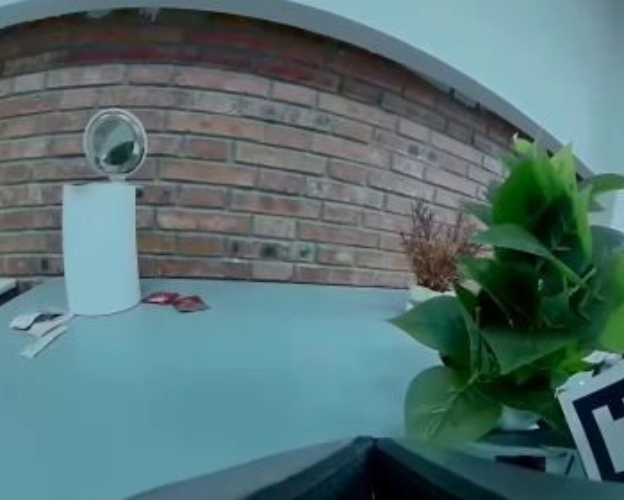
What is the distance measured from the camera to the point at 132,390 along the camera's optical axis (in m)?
0.25

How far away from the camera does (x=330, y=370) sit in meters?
0.32

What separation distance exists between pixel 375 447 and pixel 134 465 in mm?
205

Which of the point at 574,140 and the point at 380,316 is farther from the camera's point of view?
the point at 574,140

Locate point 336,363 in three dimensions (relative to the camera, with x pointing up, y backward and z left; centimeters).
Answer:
(-15.3, -34.2, -3.0)

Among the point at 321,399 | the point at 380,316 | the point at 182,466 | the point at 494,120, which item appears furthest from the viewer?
the point at 494,120

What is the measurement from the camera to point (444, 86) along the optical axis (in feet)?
2.49

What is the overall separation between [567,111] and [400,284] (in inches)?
38.55

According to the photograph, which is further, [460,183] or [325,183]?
[460,183]

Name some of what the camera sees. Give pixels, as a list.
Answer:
- plant (542, 288)

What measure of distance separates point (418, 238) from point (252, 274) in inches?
16.89

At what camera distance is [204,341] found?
14.61 inches

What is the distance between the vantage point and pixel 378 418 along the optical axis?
233mm

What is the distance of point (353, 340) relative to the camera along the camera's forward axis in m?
0.42

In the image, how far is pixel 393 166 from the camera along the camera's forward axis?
2.524 ft

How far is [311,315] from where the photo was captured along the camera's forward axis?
0.52 meters

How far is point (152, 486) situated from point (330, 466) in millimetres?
177

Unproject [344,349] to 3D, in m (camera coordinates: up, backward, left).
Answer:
(-0.149, -0.386, -0.047)
